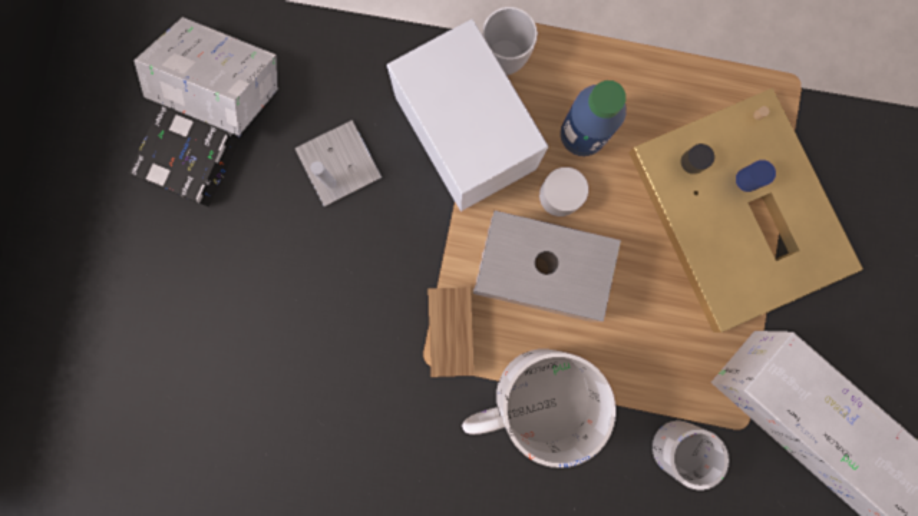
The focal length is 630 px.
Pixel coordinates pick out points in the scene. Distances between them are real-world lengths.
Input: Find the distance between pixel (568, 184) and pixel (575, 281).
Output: 10.2 cm
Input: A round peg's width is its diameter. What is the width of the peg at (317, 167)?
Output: 1.2 cm
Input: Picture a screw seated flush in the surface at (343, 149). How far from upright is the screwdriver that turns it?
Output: 0 degrees
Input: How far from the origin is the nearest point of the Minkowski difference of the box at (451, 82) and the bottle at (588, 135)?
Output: 3.8 cm
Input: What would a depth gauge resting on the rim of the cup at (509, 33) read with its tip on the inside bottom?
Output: 5.5 cm
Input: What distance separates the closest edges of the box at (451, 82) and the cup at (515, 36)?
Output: 0.5 cm
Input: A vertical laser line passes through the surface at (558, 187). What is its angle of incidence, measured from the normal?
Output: 0 degrees
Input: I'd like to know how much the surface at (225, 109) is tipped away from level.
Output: 59 degrees
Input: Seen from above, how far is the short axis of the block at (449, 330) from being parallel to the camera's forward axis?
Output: 88 degrees
